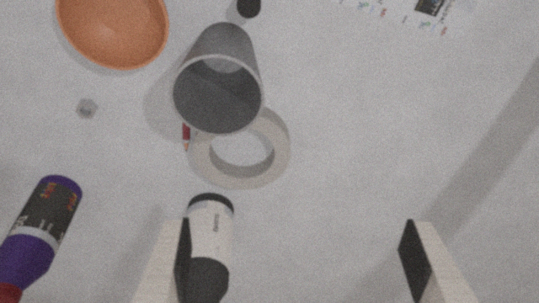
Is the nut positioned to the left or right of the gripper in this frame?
left
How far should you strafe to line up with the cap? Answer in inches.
0.9 to the left
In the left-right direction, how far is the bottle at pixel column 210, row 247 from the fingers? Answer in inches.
2.9 to the left
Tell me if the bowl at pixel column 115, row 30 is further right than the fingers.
no
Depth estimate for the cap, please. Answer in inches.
15.7
